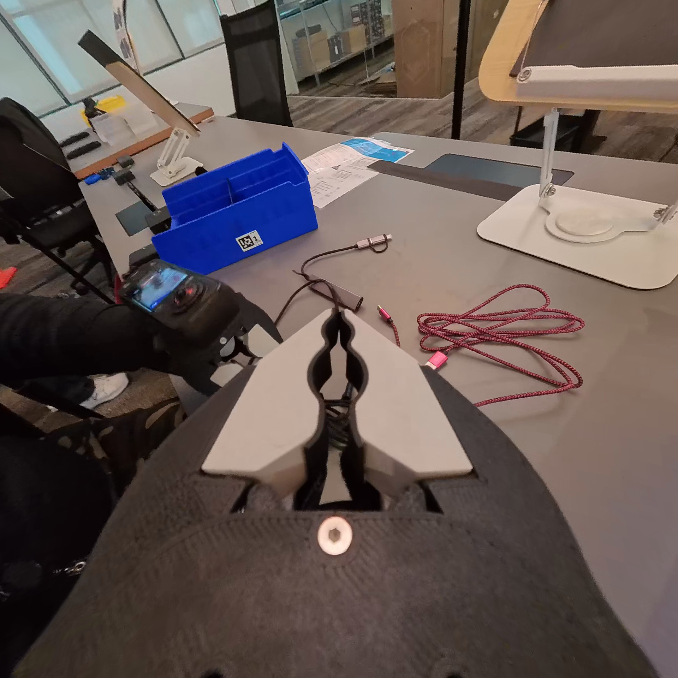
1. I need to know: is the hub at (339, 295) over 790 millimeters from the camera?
no
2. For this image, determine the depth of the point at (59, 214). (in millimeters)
Around 2001 millimeters.
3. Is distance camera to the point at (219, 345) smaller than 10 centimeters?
no
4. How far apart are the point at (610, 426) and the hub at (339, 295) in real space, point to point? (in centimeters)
My estimate is 31.7 centimeters.
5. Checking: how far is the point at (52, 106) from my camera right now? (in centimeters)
Roughly 329.8 centimeters.
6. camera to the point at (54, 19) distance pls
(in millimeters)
3036 millimeters, roughly.
